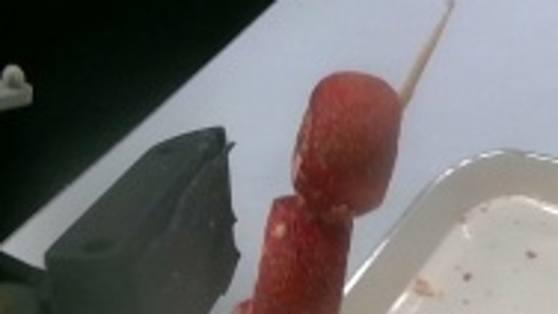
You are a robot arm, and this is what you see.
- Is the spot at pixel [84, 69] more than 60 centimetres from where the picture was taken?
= Yes.
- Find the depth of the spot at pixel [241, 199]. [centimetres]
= 35.6
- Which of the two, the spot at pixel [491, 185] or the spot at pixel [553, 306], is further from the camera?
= spot at pixel [491, 185]
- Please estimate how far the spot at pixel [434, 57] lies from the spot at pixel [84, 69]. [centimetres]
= 81.5
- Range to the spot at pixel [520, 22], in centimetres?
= 32.2
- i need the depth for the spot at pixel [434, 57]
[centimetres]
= 34.7
